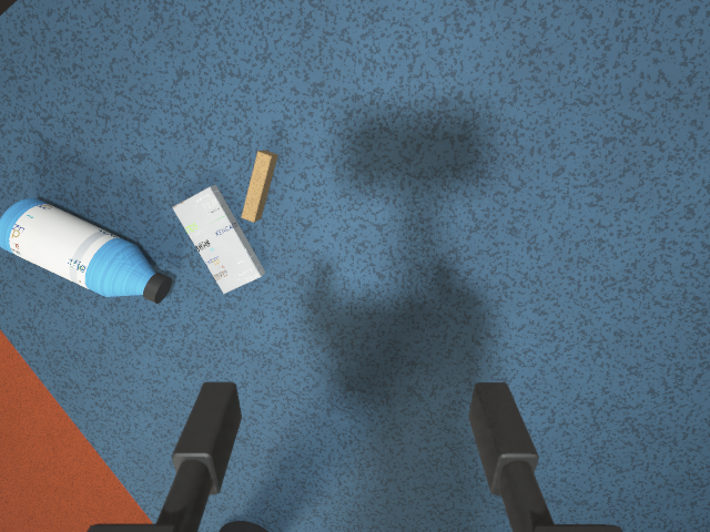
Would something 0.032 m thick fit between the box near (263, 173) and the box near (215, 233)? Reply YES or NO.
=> NO
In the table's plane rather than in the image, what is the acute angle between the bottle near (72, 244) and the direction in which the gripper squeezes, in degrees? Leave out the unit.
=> 24
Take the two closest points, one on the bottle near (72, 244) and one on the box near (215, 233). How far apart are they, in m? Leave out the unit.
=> 0.040
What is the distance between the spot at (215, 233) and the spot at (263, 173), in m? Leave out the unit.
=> 0.084
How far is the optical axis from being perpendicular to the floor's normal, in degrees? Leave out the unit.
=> 70
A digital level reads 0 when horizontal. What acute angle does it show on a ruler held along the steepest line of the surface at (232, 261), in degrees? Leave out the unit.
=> 0
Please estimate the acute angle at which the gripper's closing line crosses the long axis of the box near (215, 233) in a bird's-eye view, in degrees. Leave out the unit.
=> 63
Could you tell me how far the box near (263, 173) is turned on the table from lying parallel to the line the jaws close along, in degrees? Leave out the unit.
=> 71
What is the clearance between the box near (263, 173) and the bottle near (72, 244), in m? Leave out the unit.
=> 0.105
